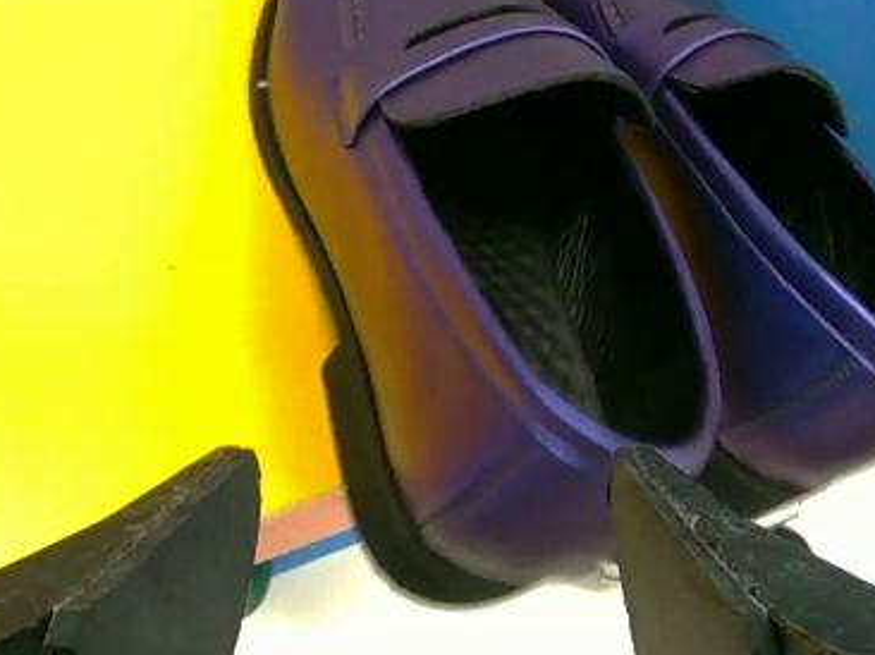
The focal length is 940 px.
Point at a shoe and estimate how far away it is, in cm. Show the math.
Location: (467, 194)
Endpoints: (302, 233), (626, 148)
Apparent size = sqrt((626 - 302)^2 + (233 - 148)^2) = 335 px
True size ≈ 10.3 cm
Depth = focal length * true size / apparent size = 940 * 10.3 / 335 = 28.9 cm
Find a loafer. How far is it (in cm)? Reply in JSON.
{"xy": [842, 335], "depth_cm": 27.3}
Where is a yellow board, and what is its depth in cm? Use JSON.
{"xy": [3, 283], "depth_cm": 26.5}
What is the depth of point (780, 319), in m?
0.286
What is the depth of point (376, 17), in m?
0.292
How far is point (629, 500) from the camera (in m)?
0.145
